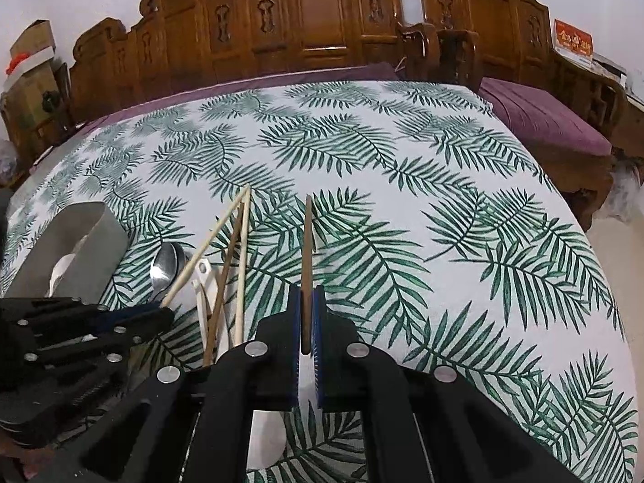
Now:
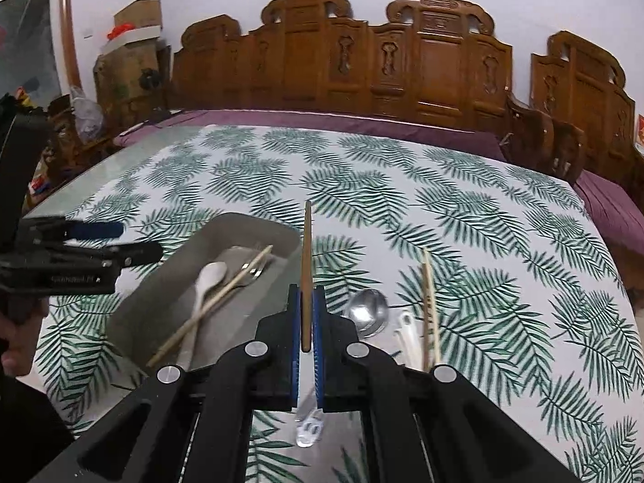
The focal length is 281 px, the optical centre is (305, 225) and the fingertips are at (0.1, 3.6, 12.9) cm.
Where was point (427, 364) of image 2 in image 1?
[223, 316]
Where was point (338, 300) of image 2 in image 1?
[151, 262]
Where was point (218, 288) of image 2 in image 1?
[66, 278]
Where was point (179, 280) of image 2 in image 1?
[41, 280]
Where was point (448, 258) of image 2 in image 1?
[276, 190]
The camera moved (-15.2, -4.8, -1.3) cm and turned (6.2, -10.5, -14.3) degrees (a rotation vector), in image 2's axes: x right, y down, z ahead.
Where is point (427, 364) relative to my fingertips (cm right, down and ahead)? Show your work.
Match in image 1: (223, 316)
Lens distortion: too large to triangulate
Depth ≈ 21.7 cm
Right of the camera ≈ 11.2 cm
Down from the camera ≈ 12.7 cm
Offset = (right, down, depth) - fingertips = (11.2, 12.7, 21.7) - (0.1, 3.6, 12.9) = (11.1, 9.1, 8.8) cm
Would closing now pinch that exact spot? no
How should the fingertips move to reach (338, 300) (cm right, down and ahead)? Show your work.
Match in image 1: (151, 262)
Lens distortion: too large to triangulate
Depth ≈ 29.0 cm
Right of the camera ≈ 3.4 cm
Down from the camera ≈ 7.9 cm
Offset = (right, down, depth) - fingertips = (3.4, 7.9, 29.0) - (0.1, 3.6, 12.9) = (3.3, 4.3, 16.1) cm
Would closing now pinch that exact spot? no
